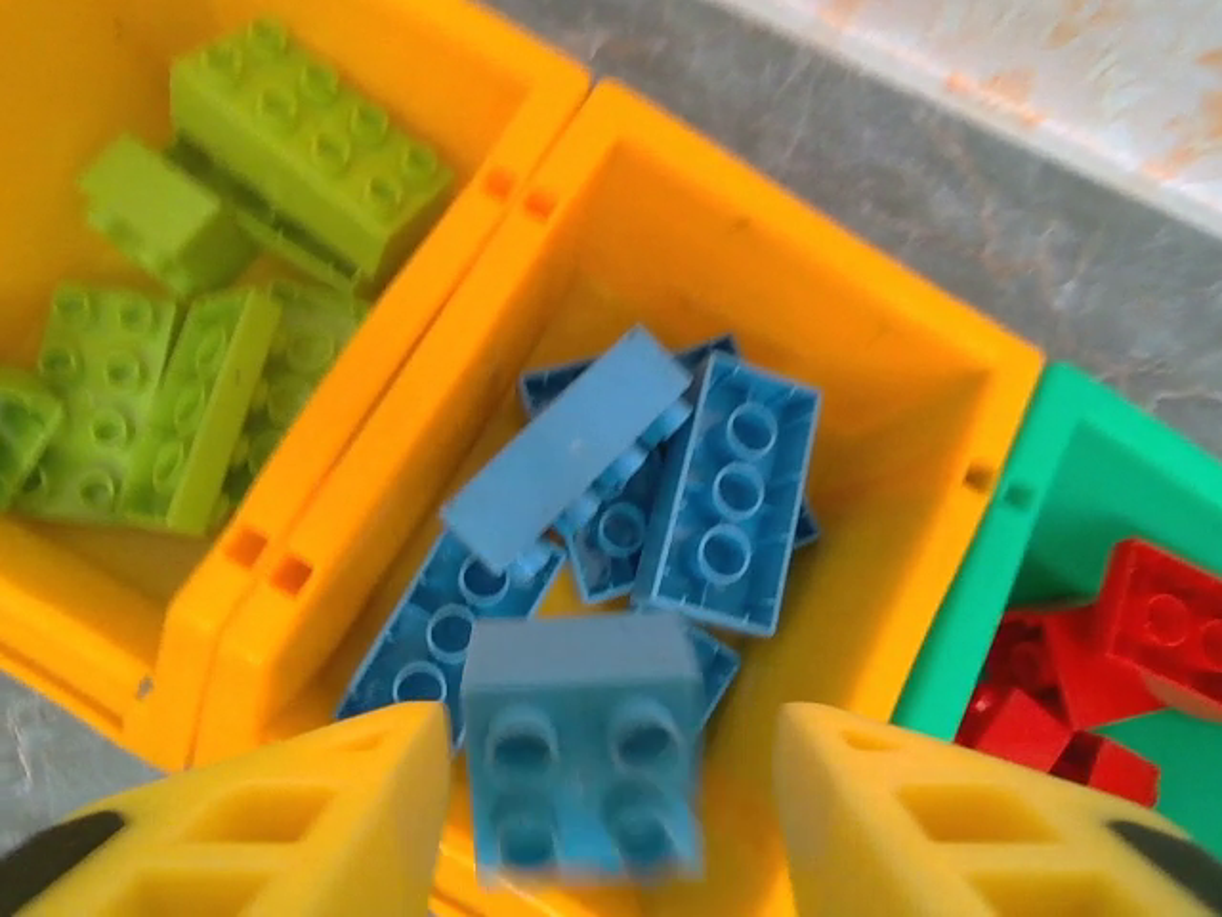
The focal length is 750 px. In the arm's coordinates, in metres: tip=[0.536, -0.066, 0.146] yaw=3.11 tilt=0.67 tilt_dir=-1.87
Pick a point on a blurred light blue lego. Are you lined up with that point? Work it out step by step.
Blurred light blue lego: at (585, 736)
Spot straight below the gripper: (609, 737)
Offset right in the picture: about -0.003 m
Offset up in the picture: about 0.000 m
Picture right, in the arm's axes = (cos(yaw), sin(yaw)) = (cos(3.11), sin(3.11)) = (-1.000, 0.032)
Picture up, in the arm's axes = (-sin(yaw), cos(yaw)) = (-0.032, -1.000)
Move = offset right * picture right + offset up * picture up = -0.003 * (-1.000, 0.032) + 0.000 * (-0.032, -1.000) = (0.003, 0.000) m
Target = tip + move = (0.536, -0.066) + (0.003, 0.000) = (0.539, -0.066) m
Length of the move = sqrt(0.003^2 + 0.000^2) = 0.003 m
Lined up (within 0.02 m)? 0.003 < 0.02, so yes
